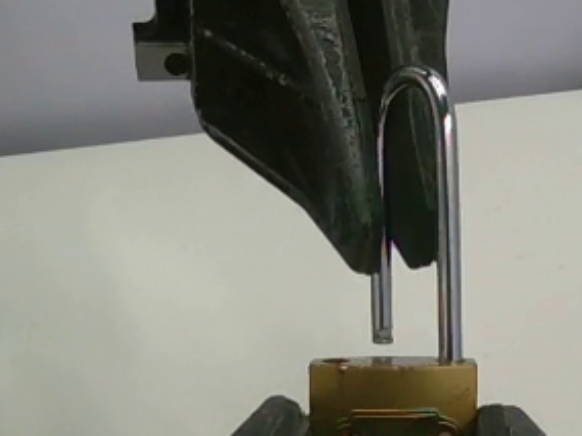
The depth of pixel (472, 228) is 69 cm.
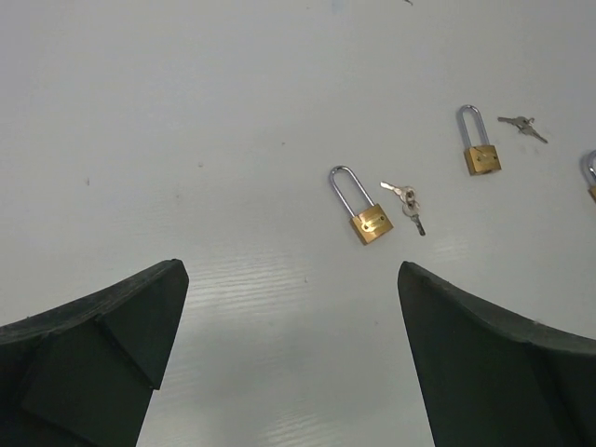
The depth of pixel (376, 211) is 32 cm.
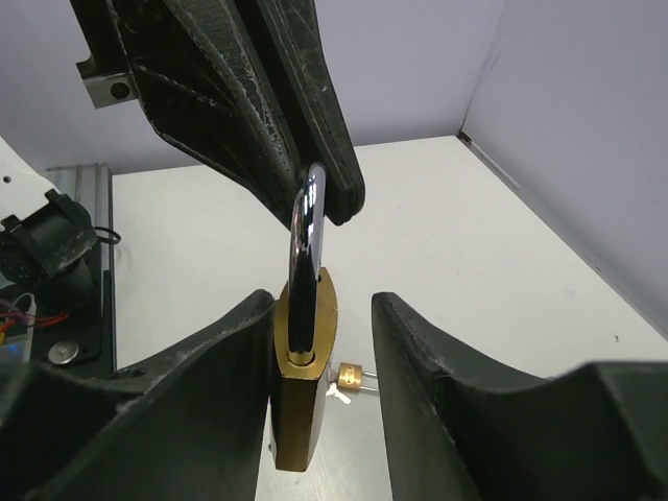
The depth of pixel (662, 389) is 3 cm.
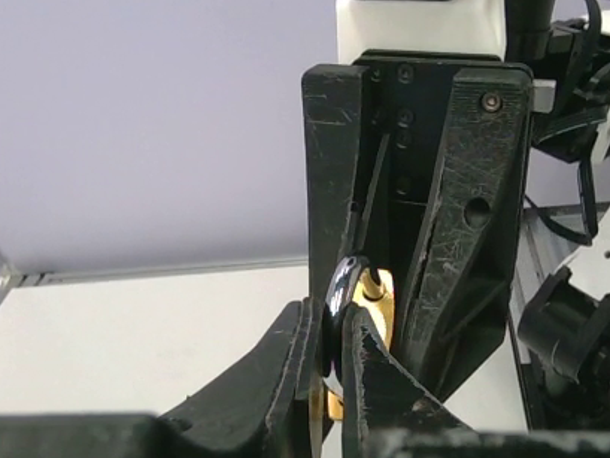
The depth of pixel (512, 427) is 54 cm.
